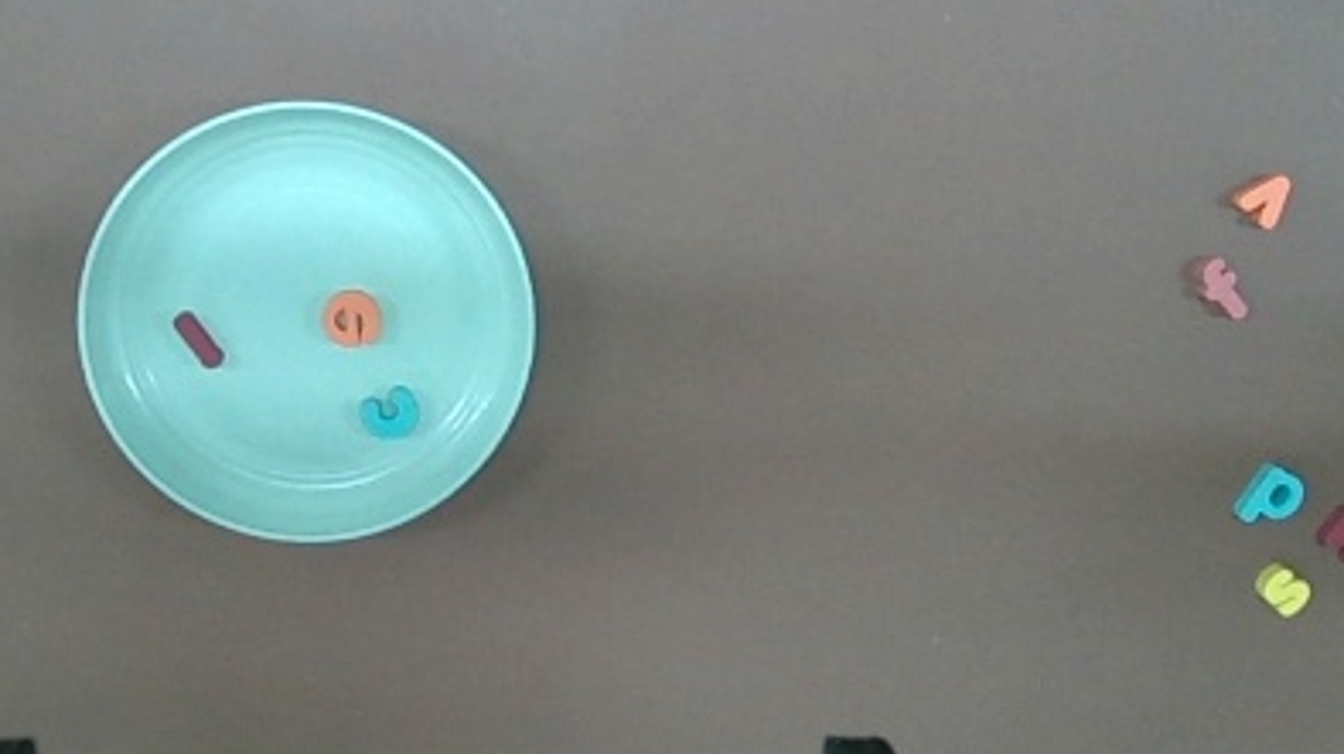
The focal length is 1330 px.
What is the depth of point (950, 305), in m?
0.625
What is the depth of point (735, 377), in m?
0.624
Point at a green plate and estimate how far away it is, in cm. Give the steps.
Pixel: (271, 424)
Edge pixels: (80, 322), (533, 322)
Apparent span = 533 - 80 = 453 px
True span ≈ 19.7 cm
Depth = focal length · true span / apparent span = 1330 · 19.7 / 453 = 57.8 cm
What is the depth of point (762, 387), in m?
0.626
